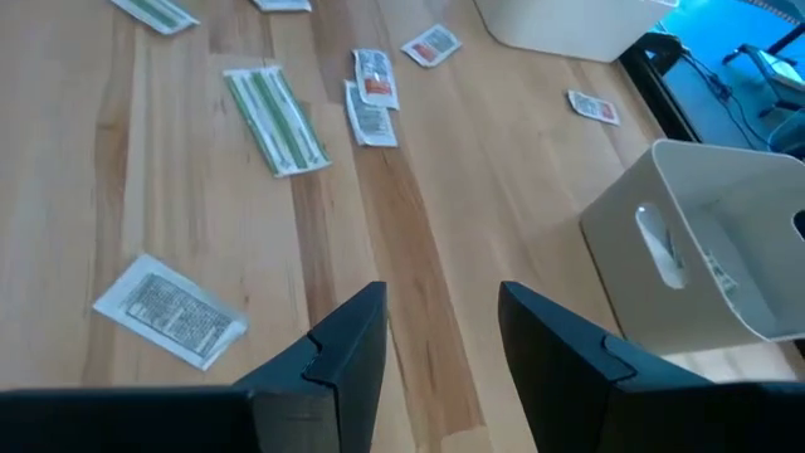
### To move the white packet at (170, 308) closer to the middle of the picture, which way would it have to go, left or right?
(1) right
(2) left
1

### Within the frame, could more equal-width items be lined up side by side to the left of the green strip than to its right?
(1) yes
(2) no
2

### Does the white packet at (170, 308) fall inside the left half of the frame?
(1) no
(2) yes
2

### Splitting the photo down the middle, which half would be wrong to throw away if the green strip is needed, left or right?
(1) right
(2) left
2

